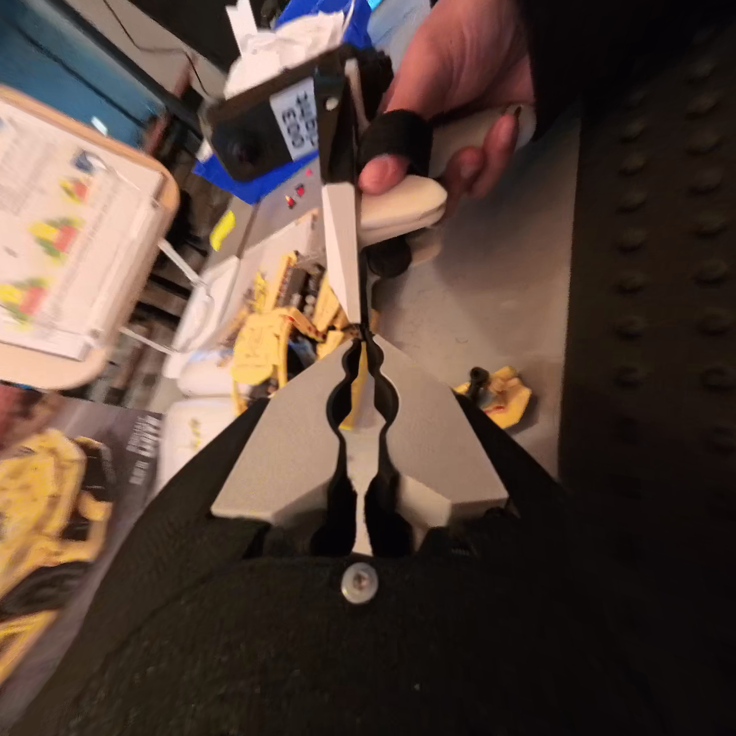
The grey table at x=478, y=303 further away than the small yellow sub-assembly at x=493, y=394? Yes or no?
yes
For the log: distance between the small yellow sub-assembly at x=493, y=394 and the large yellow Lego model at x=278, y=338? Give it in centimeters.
15.4 cm
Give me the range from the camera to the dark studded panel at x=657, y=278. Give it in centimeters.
13.1 cm
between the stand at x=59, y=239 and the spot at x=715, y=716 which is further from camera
the stand at x=59, y=239
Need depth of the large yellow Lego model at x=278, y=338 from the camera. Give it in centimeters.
23.2 cm
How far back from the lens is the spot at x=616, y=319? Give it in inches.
5.4 in
